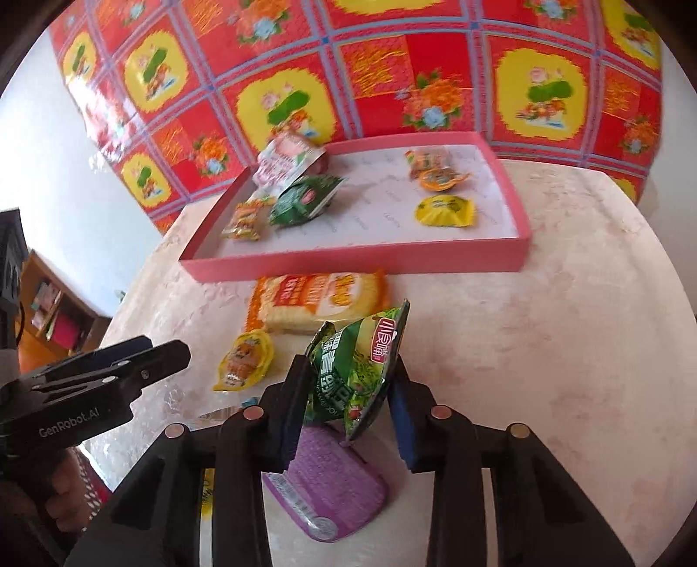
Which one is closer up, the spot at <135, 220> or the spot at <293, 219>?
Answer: the spot at <293, 219>
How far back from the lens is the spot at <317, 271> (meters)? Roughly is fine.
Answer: 0.18 m
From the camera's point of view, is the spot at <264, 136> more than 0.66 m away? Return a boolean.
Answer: false
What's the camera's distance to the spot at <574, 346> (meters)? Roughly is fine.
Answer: 0.11 m
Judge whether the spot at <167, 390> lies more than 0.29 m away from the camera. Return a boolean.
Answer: false
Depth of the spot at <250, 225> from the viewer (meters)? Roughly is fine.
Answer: 0.23 m
